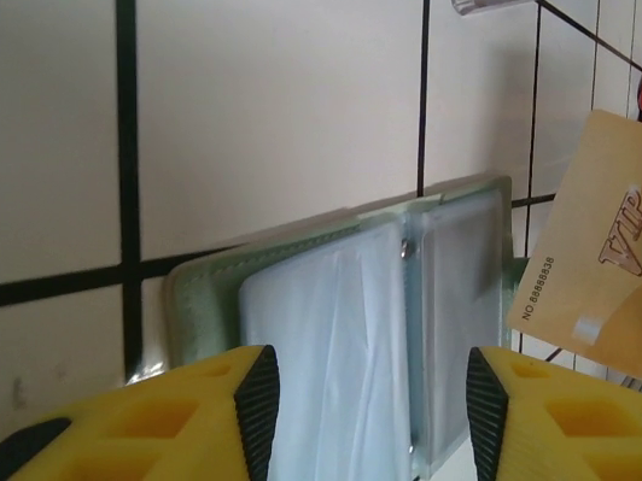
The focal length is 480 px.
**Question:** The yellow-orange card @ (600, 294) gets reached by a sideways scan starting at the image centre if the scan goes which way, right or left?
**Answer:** Right

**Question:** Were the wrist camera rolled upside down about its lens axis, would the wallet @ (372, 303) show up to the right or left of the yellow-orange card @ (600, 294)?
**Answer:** Right

